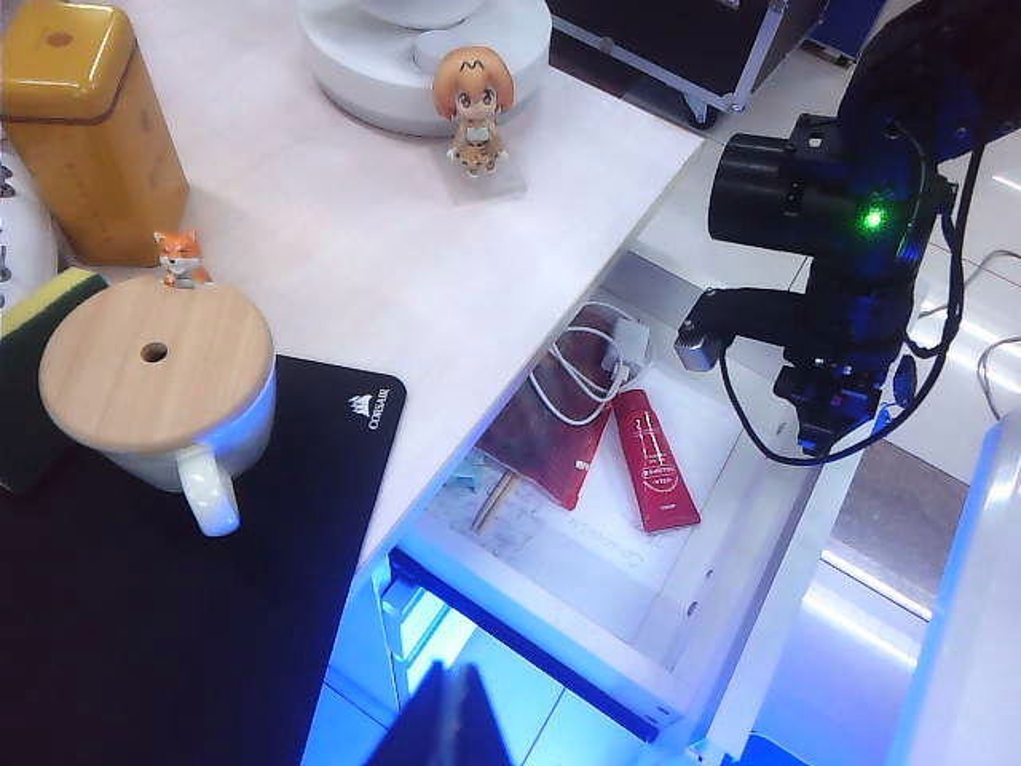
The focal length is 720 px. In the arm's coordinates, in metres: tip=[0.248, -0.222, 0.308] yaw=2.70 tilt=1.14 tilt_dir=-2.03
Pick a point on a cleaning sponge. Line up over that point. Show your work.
Cleaning sponge: pixel (29, 372)
Spot straight below the gripper: below the picture
Gap right in the picture ≈ -0.234 m
Gap up in the picture ≈ 0.191 m
Picture right, in the arm's axes = (cos(yaw), sin(yaw)) = (cos(2.70), sin(2.70)) = (-0.904, 0.427)
Picture up, in the arm's axes = (-sin(yaw), cos(yaw)) = (-0.427, -0.904)
Move = gap right * picture right + gap up * picture up = -0.234 * (-0.904, 0.427) + 0.191 * (-0.427, -0.904) = (0.130, -0.273) m
Goal = tip + move = (0.248, -0.222) + (0.130, -0.273) = (0.378, -0.495) m
Length of the move = sqrt(0.130^2 + (-0.273)^2) = 0.302 m
Lined up to begin with (within 0.02 m)? 0.302 >= 0.02, so no
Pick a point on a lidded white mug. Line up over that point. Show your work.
Lidded white mug: pixel (157, 385)
Spot straight below the gripper: below the picture
Gap right in the picture ≈ -0.158 m
Gap up in the picture ≈ 0.173 m
Picture right, in the arm's axes = (cos(yaw), sin(yaw)) = (cos(2.70), sin(2.70)) = (-0.904, 0.427)
Picture up, in the arm's axes = (-sin(yaw), cos(yaw)) = (-0.427, -0.904)
Move = gap right * picture right + gap up * picture up = -0.158 * (-0.904, 0.427) + 0.173 * (-0.427, -0.904) = (0.069, -0.224) m
Goal = tip + move = (0.248, -0.222) + (0.069, -0.224) = (0.317, -0.446) m
Length of the move = sqrt(0.069^2 + (-0.224)^2) = 0.234 m
Lined up to begin with (within 0.02 m)? 0.234 >= 0.02, so no
